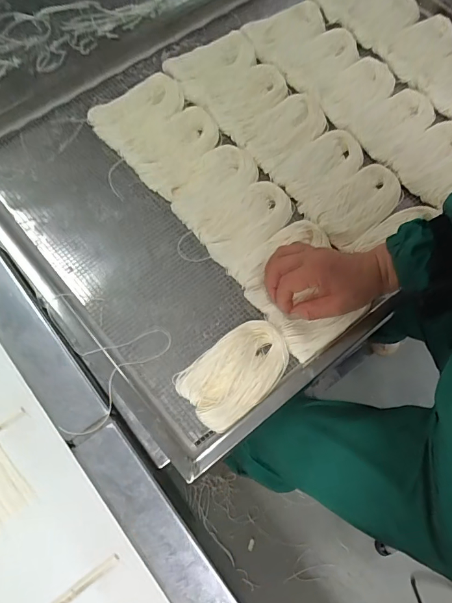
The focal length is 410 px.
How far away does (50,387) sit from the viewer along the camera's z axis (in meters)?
0.508

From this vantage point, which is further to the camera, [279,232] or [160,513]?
[279,232]

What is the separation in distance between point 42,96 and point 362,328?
58.1 centimetres

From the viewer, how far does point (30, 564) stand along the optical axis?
427 millimetres

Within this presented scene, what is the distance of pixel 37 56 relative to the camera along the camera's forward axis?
0.785 metres

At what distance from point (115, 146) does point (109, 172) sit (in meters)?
0.044

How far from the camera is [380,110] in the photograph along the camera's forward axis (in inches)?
26.83

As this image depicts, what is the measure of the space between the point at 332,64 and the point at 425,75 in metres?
0.156

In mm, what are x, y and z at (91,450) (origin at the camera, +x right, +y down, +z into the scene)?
(-153, 176, 475)

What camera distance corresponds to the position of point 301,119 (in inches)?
27.35

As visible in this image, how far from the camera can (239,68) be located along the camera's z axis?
0.759 metres

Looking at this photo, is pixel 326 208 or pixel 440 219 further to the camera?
pixel 326 208

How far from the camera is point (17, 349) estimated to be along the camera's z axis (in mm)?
533

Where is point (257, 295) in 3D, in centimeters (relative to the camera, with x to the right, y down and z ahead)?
(4.4, -0.2, 54.5)

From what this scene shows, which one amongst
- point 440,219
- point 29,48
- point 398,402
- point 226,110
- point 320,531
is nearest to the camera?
point 440,219

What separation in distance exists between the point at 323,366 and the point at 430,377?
2.622ft

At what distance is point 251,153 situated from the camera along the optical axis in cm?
66.1

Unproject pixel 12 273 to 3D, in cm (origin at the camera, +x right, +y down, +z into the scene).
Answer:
(-27.1, -2.7, 59.4)

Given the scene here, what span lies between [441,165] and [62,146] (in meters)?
0.568

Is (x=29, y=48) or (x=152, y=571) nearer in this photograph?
(x=152, y=571)

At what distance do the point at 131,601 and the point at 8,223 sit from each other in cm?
51.1

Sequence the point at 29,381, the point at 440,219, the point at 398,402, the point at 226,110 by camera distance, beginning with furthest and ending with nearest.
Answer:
the point at 398,402
the point at 226,110
the point at 29,381
the point at 440,219

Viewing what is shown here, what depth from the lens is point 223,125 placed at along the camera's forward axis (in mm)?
689
